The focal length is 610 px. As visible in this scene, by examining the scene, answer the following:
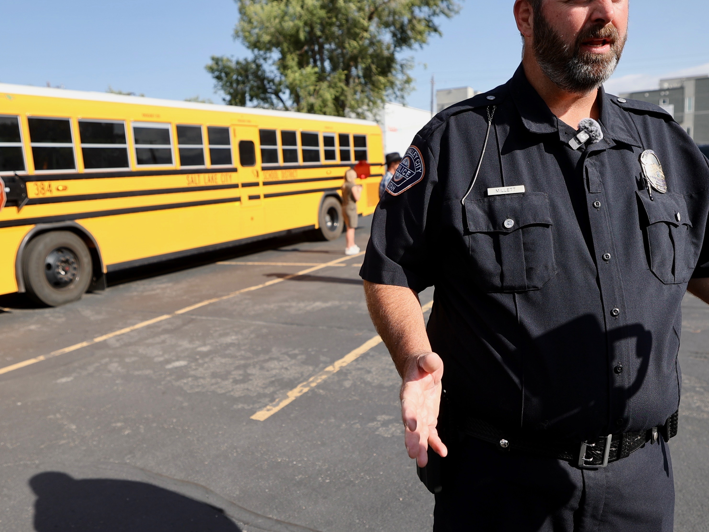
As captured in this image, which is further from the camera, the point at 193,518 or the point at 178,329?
the point at 178,329

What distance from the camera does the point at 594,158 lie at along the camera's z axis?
1.60 m

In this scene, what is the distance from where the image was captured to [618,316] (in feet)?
4.88

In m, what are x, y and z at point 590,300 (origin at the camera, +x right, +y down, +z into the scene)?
(0.58, 0.08, 1.49)

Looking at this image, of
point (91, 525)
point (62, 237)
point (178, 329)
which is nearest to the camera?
point (91, 525)

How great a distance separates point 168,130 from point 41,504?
24.5 ft

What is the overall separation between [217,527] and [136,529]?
405 mm

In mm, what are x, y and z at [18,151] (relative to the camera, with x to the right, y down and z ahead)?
(-4159, -1412, 7743)

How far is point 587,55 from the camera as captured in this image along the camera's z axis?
154cm

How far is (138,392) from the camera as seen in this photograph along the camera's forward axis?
16.1 ft

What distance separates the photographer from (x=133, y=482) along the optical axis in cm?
352

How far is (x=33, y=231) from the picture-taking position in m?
7.88

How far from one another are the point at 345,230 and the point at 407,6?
18187 millimetres

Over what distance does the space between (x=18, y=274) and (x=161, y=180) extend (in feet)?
8.88

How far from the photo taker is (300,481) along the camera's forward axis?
3.45 meters

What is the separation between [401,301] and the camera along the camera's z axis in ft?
5.05

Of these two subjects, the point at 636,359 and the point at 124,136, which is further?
the point at 124,136

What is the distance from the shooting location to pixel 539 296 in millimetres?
1487

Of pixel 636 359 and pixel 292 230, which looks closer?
pixel 636 359

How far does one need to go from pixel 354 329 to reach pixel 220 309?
2044 mm

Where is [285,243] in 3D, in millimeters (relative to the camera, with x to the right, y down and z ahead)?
(-1607, -532, 14506)

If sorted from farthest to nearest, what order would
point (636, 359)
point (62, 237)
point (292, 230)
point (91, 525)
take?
point (292, 230), point (62, 237), point (91, 525), point (636, 359)

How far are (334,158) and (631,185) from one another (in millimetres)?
12627
